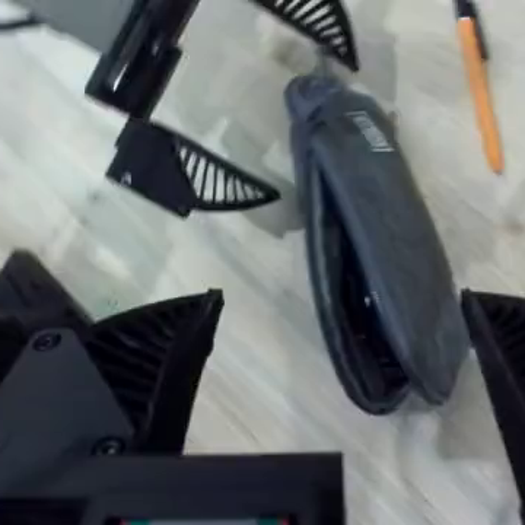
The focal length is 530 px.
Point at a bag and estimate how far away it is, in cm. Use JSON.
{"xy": [376, 248], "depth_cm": 31.3}
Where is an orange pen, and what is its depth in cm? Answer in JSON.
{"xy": [479, 88], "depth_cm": 37.8}
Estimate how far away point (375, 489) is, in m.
0.392
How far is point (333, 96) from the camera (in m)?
0.350
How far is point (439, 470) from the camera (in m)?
0.378
